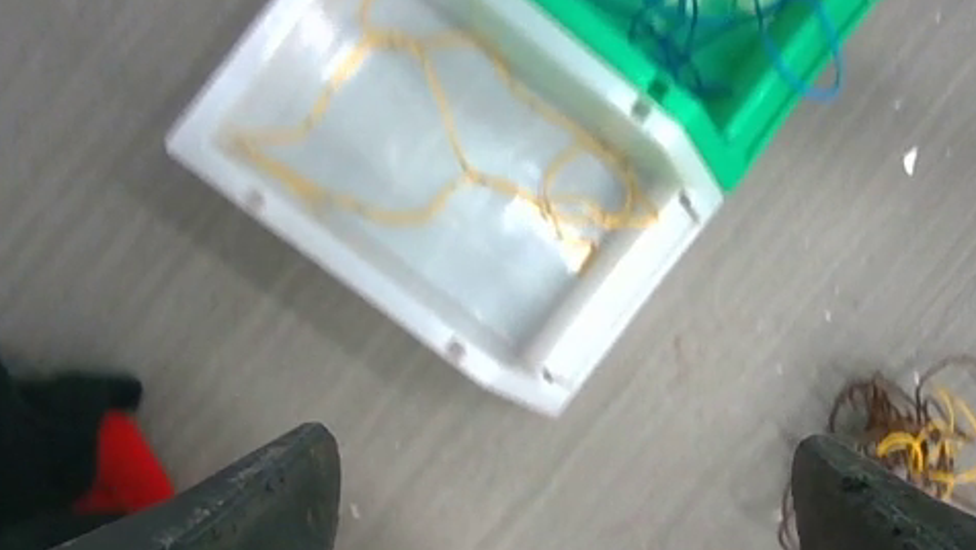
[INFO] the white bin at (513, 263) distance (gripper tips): 26 cm.
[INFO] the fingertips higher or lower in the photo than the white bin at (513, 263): Lower.
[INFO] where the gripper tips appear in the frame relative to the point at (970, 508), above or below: Above.
